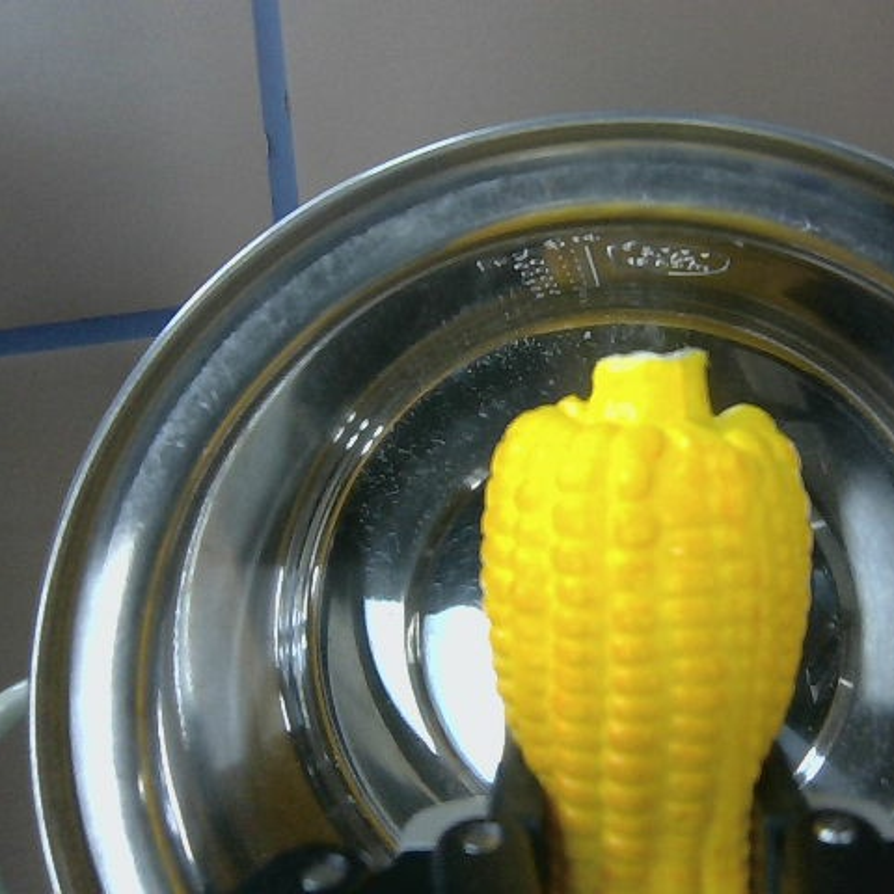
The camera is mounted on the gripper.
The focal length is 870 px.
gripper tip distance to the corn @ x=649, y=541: 5.4cm
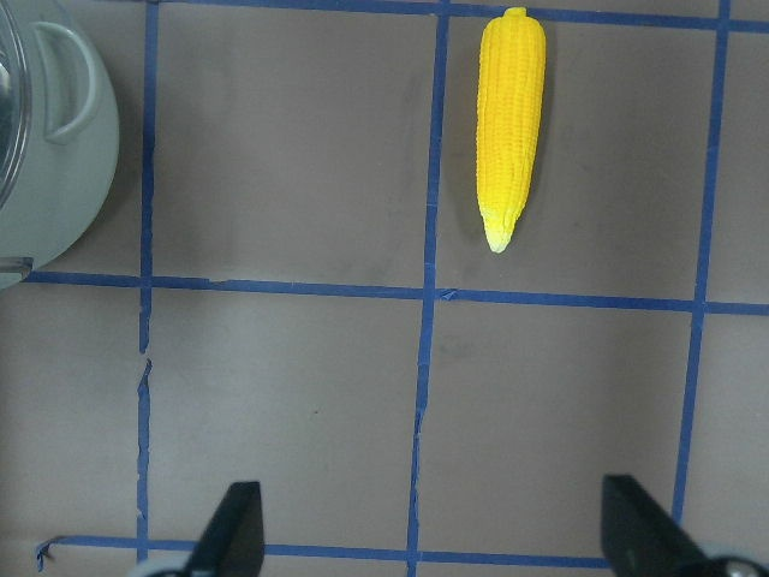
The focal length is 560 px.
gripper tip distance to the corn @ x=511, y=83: 35.0cm
